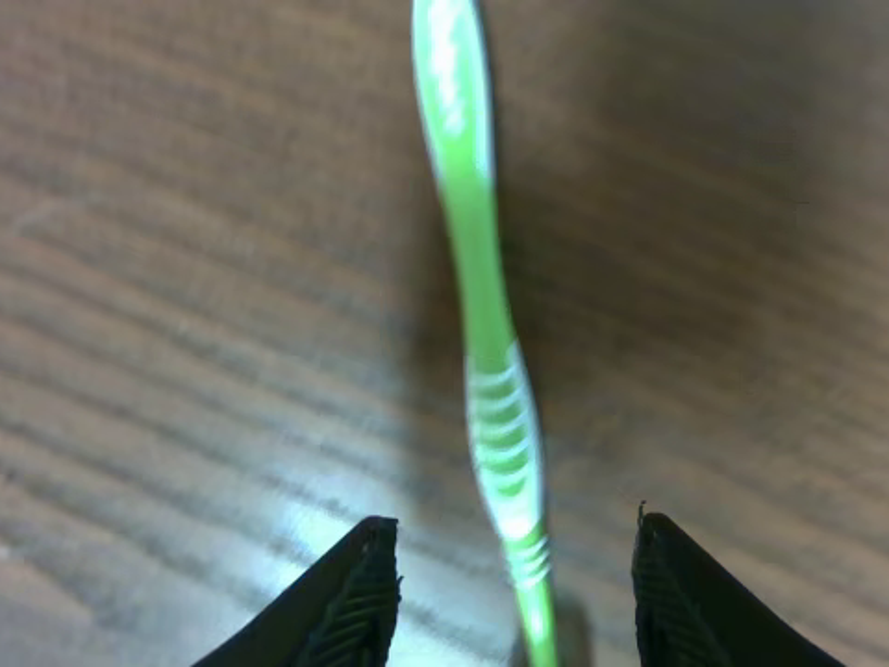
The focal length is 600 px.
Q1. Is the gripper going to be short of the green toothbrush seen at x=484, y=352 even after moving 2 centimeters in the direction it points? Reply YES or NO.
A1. YES.

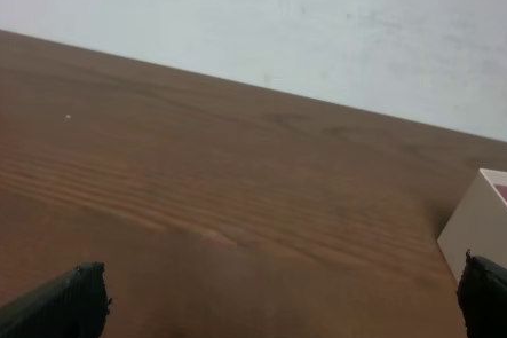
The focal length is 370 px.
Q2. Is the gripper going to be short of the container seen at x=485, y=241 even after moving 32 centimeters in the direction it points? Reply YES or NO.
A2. NO.

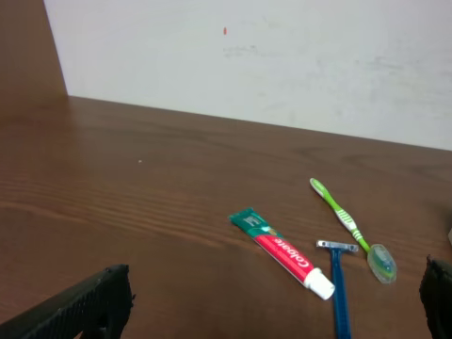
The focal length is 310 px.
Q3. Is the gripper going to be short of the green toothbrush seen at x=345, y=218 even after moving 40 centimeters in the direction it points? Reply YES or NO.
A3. NO.

